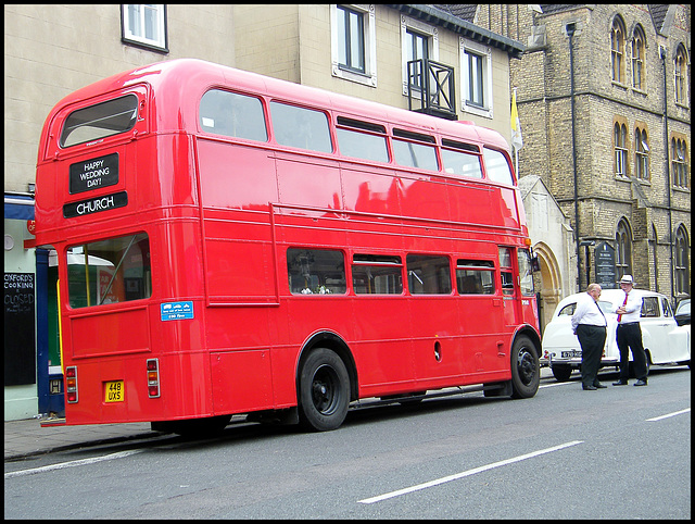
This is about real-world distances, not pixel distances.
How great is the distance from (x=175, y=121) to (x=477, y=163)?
6.60 m

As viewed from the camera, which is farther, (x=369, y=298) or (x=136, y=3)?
(x=136, y=3)

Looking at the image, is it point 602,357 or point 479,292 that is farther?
point 602,357

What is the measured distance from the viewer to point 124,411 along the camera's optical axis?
10562mm

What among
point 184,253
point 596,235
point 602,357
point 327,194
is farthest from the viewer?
point 596,235

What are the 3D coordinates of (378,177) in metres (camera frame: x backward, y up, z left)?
(-13.24, 1.20, -0.44)

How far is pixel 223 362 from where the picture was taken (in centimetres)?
1057

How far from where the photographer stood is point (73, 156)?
11.2 metres

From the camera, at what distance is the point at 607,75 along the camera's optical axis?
1463 inches

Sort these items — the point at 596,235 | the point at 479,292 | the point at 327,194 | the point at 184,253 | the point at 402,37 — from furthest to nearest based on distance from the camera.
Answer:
the point at 596,235 → the point at 402,37 → the point at 479,292 → the point at 327,194 → the point at 184,253

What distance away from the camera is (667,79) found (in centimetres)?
4172

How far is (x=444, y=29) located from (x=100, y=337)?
17.3m

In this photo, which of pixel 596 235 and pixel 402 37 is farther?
pixel 596 235

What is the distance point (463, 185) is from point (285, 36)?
747 centimetres

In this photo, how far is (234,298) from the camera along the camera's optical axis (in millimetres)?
10828

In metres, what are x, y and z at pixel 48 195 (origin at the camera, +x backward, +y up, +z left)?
(-11.46, 0.83, 3.70)

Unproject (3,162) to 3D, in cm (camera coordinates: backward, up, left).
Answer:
(-1477, 158, 547)

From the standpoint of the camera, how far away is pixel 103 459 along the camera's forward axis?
10.3 m

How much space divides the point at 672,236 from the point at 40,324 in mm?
31714

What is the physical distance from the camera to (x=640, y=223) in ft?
125

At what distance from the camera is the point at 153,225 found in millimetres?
10359

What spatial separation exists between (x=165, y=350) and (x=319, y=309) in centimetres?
248

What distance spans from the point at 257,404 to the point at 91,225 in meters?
2.89
